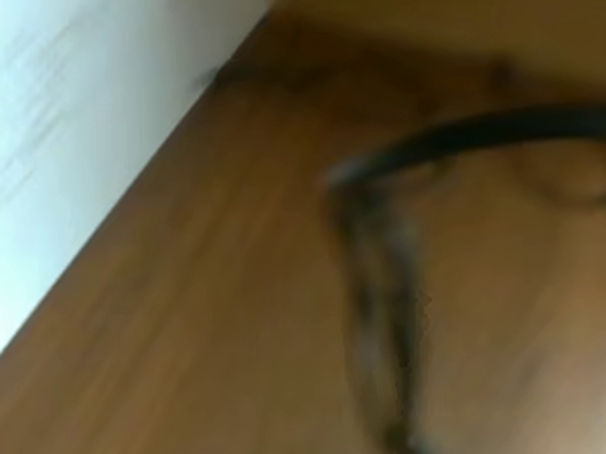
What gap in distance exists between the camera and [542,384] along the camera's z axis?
52.8cm

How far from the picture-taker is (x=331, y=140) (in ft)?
2.395

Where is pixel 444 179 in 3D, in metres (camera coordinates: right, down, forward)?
(0.149, -0.049, 0.690)

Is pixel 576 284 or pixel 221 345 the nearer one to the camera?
pixel 221 345

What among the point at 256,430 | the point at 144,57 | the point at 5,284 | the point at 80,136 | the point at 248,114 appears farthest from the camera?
the point at 248,114

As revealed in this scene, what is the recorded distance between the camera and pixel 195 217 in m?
0.654

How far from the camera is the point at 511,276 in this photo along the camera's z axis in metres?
0.604

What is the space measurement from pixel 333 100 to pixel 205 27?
0.165 meters

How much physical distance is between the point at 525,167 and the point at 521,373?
0.258m

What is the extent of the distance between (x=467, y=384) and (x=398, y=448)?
83 mm

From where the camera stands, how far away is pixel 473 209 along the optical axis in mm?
661

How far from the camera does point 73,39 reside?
0.537 metres

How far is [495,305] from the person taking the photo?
1.911 ft

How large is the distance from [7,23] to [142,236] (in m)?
0.233

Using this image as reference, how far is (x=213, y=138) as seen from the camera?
732 mm

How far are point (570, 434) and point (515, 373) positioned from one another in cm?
6.3

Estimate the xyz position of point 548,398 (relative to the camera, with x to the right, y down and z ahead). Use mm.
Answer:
(199, 139, 520)

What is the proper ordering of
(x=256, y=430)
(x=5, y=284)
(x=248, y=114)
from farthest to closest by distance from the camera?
1. (x=248, y=114)
2. (x=5, y=284)
3. (x=256, y=430)

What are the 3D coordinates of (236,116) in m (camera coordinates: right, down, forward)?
(-0.075, -0.124, 0.759)

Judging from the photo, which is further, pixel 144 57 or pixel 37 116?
pixel 144 57

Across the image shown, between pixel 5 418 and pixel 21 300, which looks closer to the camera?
pixel 5 418

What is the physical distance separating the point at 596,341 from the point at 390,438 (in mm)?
207

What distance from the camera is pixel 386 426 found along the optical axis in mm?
504
